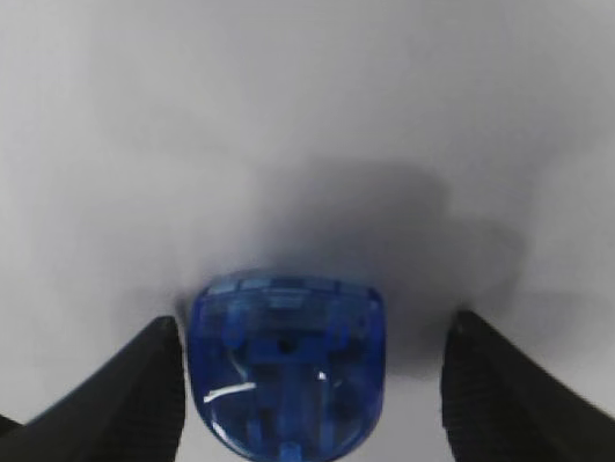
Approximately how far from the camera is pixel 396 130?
0.095 metres

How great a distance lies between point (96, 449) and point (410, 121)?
0.067 m

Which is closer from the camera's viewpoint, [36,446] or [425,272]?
[36,446]

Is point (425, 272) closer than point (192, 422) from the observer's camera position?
Yes

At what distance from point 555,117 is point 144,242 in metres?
0.078

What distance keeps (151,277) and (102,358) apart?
0.029 m

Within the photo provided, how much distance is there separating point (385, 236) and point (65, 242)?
63 mm

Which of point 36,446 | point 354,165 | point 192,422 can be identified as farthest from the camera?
point 192,422

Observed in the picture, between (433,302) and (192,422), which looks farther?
(192,422)

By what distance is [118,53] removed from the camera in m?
0.092

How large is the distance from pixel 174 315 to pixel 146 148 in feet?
0.130

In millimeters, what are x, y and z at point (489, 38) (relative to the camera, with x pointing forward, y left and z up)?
(86, -28, 29)

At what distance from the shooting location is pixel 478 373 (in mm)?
98

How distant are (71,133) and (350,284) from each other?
0.191 feet

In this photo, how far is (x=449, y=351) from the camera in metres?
0.113

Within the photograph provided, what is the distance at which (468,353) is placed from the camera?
0.103 meters

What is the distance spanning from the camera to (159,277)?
0.118 meters

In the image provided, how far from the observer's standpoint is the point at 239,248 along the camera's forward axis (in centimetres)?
11.2

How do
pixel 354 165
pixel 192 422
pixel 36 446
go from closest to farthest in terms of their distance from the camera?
pixel 36 446
pixel 354 165
pixel 192 422

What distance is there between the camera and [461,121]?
94mm

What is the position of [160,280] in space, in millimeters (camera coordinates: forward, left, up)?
(118, 30, -10)

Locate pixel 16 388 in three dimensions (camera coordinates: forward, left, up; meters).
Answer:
(0.141, 0.070, -0.038)

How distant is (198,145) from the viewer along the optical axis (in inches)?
3.93
